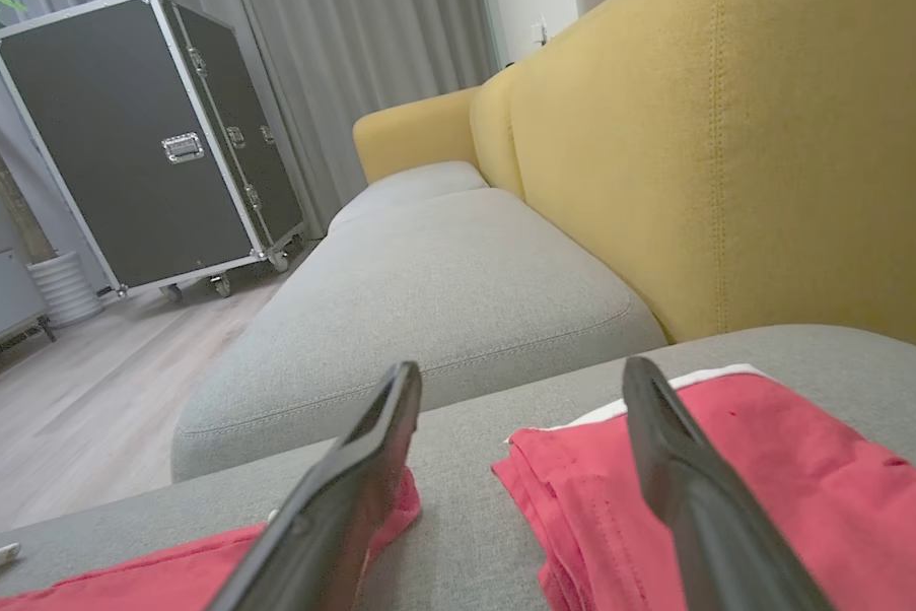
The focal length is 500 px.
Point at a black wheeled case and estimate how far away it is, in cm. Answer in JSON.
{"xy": [139, 133], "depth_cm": 207.6}
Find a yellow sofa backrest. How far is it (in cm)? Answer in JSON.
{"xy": [727, 133], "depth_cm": 42.9}
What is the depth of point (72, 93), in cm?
197.6
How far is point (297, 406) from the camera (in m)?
0.499
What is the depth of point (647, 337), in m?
0.547
